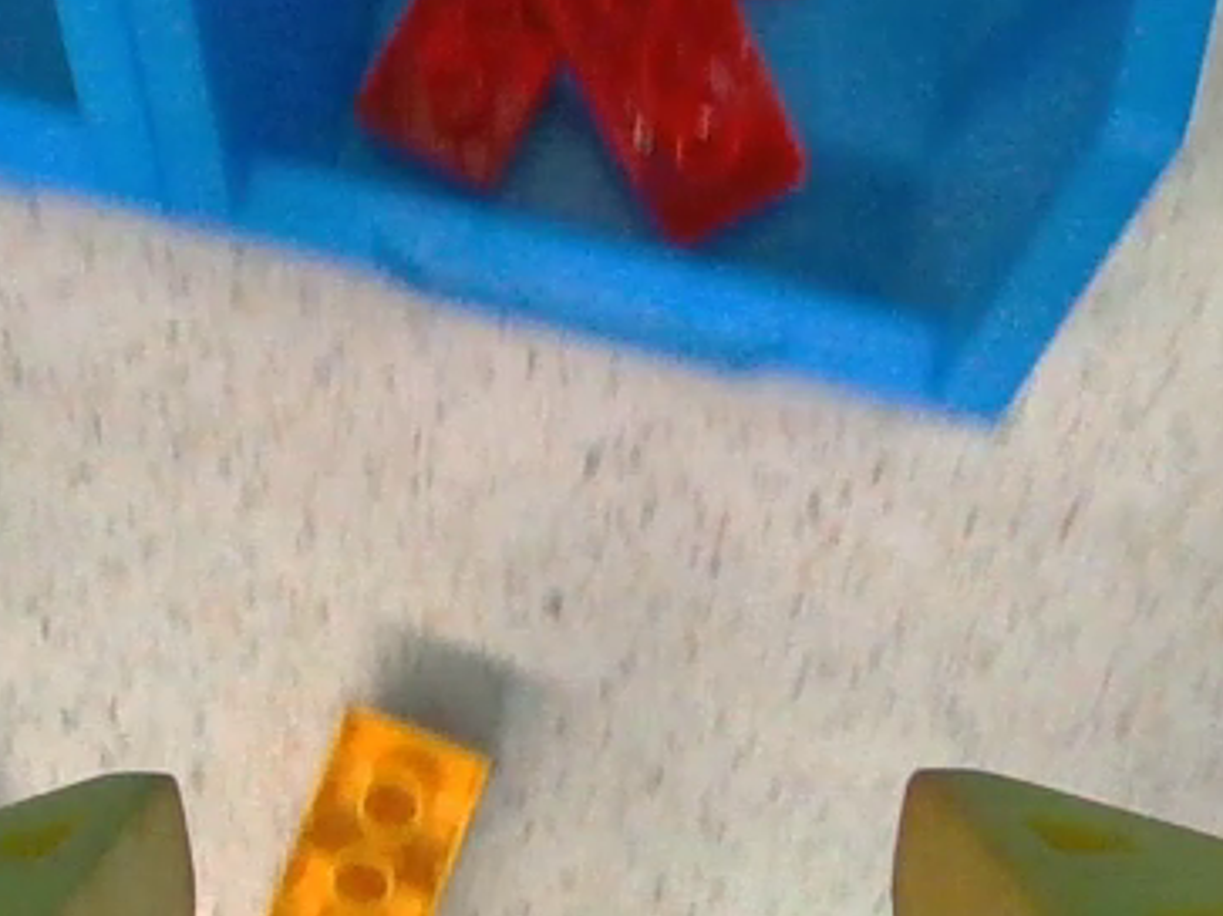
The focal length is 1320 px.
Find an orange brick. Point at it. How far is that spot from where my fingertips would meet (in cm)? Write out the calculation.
Where the fingertips would meet: pixel (540, 839), depth: about 9.3 cm
Orange brick: pixel (365, 870), depth: about 26.3 cm
Forward = object depth - fingertip depth = 26.3 - 9.3 = 17.0 cm
Right of the fingertips: about -3.2 cm
Down from the fingertips: about 6.9 cm
Total distance = sqrt(forward^2 + right^2 + down^2) = sqrt(17.0^2 + (-3.2)^2 + 6.9^2) = 18.6 cm
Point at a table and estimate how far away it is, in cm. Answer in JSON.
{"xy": [854, 540], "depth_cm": 28.0}
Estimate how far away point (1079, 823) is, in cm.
8.0
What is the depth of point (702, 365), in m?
0.28
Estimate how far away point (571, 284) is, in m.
0.23
